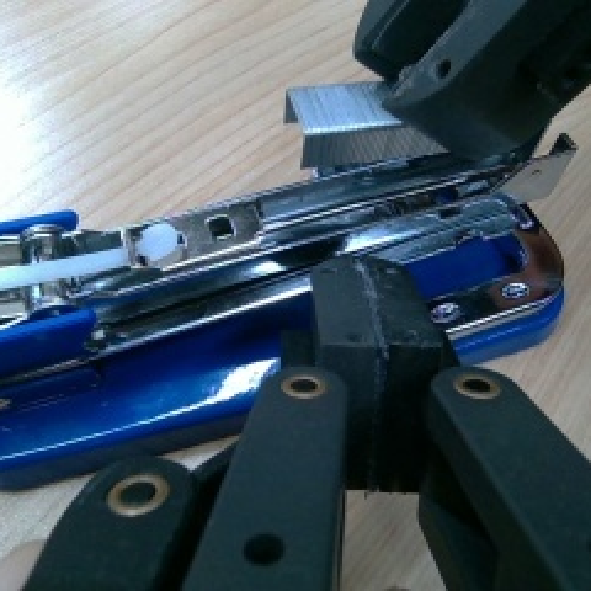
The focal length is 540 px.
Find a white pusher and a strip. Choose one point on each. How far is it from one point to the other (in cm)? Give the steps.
White pusher: pixel (156, 242), depth ≈ 9.6 cm
Strip: pixel (353, 126), depth ≈ 9.1 cm
Difference in the image plane ≈ 4.0 cm
Depth difference = 9.6 − 9.1 = 0.5 cm
Straight-line distance = √(difference in the image plane² + depth difference²) = √(4.0² + 0.5²) = 4.0 cm
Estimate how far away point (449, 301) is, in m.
0.113
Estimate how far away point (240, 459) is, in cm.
4.7
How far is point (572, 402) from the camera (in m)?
0.120
